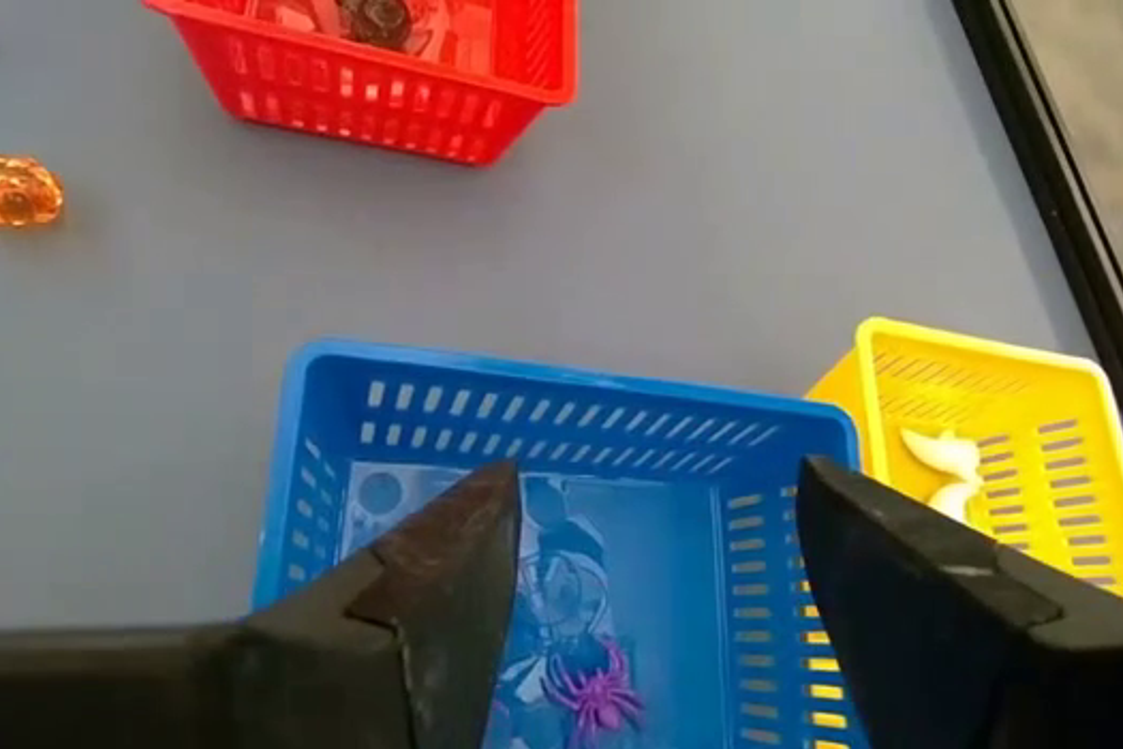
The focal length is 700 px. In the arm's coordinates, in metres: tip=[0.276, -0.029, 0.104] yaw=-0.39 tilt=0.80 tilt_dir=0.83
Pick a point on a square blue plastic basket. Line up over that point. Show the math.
Square blue plastic basket: at (555, 561)
Going straight down, the gripper lands at: (504, 575)
Offset right in the image ≈ 0.016 m
Offset up in the image ≈ 0.004 m
Image right, in the arm's axes = (cos(yaw), sin(yaw)) = (cos(-0.39), sin(-0.39)) = (0.925, -0.380)
Image up, in the arm's axes = (-sin(yaw), cos(yaw)) = (0.380, 0.925)
Move = offset right · image right + offset up · image up = 0.016 · (0.925, -0.380) + 0.004 · (0.380, 0.925) = (0.016, -0.002) m
Goal = tip + move = (0.276, -0.029) + (0.016, -0.002) = (0.292, -0.031) m
Length of the move = √(0.016² + (-0.002)²) = 0.016 m
Lined up to begin with (within 0.02 m)? 0.016 < 0.02, so yes
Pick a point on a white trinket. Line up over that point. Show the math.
White trinket: at (948, 459)
Going straight down, the gripper lands at: (504, 575)
Offset right in the image ≈ 0.174 m
Offset up in the image ≈ 0.049 m
Image right, in the arm's axes = (cos(yaw), sin(yaw)) = (cos(-0.39), sin(-0.39)) = (0.925, -0.380)
Image up, in the arm's axes = (-sin(yaw), cos(yaw)) = (0.380, 0.925)
Move = offset right · image right + offset up · image up = 0.174 · (0.925, -0.380) + 0.049 · (0.380, 0.925) = (0.180, -0.021) m
Goal = tip + move = (0.276, -0.029) + (0.180, -0.021) = (0.456, -0.050) m
Length of the move = √(0.180² + (-0.021)²) = 0.181 m
Lined up to begin with (within 0.02 m)? 0.181 ≥ 0.02, so no
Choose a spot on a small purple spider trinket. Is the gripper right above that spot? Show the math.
Small purple spider trinket: at (591, 690)
Going straight down, the gripper lands at: (504, 575)
Offset right in the image ≈ 0.026 m
Offset up in the image ≈ -0.032 m
Image right, in the arm's axes = (cos(yaw), sin(yaw)) = (cos(-0.39), sin(-0.39)) = (0.925, -0.380)
Image up, in the arm's axes = (-sin(yaw), cos(yaw)) = (0.380, 0.925)
Move = offset right · image right + offset up · image up = 0.026 · (0.925, -0.380) + (-0.032) · (0.380, 0.925) = (0.012, -0.039) m
Goal = tip + move = (0.276, -0.029) + (0.012, -0.039) = (0.288, -0.068) m
Length of the move = √(0.012² + (-0.039)²) = 0.041 m
Lined up (within 0.02 m)? 0.041 ≥ 0.02, so no
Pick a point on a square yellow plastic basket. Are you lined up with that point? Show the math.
Square yellow plastic basket: at (1002, 452)
Going straight down, the gripper lands at: (504, 575)
Offset right in the image ≈ 0.198 m
Offset up in the image ≈ 0.052 m
Image right, in the arm's axes = (cos(yaw), sin(yaw)) = (cos(-0.39), sin(-0.39)) = (0.925, -0.380)
Image up, in the arm's axes = (-sin(yaw), cos(yaw)) = (0.380, 0.925)
Move = offset right · image right + offset up · image up = 0.198 · (0.925, -0.380) + 0.052 · (0.380, 0.925) = (0.203, -0.027) m
Goal = tip + move = (0.276, -0.029) + (0.203, -0.027) = (0.479, -0.056) m
Length of the move = √(0.203² + (-0.027)²) = 0.205 m
Lined up (within 0.02 m)? 0.205 ≥ 0.02, so no
